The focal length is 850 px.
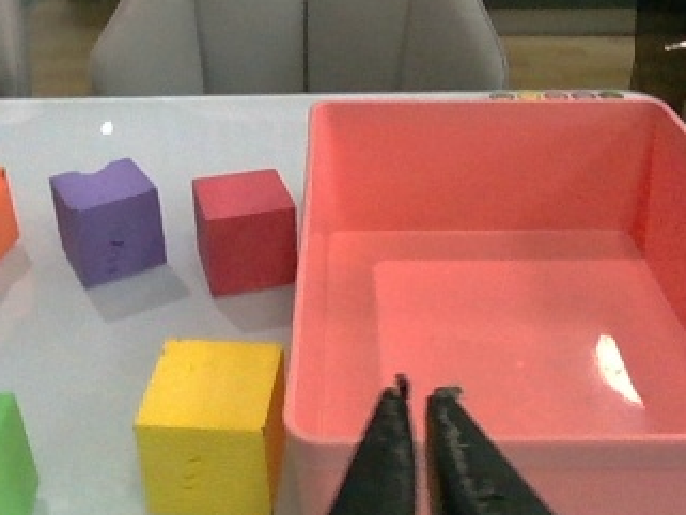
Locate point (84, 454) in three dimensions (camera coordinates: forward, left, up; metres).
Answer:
(0.452, 0.138, -0.104)

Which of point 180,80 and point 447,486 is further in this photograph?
point 180,80

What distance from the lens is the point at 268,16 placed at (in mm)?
1042

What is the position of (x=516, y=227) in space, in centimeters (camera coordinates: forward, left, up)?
(63.7, -12.8, 2.3)

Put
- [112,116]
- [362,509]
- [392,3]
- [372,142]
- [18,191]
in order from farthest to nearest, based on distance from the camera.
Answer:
[392,3], [112,116], [18,191], [372,142], [362,509]

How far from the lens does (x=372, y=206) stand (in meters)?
0.628

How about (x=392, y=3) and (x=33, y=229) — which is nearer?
(x=33, y=229)

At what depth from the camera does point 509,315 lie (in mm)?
552

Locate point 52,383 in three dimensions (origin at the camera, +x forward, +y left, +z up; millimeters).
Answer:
(499, 171, -74)

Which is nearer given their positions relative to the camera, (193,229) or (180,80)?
(193,229)

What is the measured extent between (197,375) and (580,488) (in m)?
0.179

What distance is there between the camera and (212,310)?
1.838ft

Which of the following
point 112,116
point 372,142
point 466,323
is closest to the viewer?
point 466,323

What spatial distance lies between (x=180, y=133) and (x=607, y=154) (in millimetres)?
390

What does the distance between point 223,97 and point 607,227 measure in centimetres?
41.3

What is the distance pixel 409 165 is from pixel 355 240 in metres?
0.068

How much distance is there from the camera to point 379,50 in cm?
103.8

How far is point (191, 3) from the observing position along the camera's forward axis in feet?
3.345

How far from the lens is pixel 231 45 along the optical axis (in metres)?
1.047

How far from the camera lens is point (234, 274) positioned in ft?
1.848

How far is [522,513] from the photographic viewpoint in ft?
0.255

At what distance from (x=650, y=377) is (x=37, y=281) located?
404mm

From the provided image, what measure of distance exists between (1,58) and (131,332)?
58.3 cm
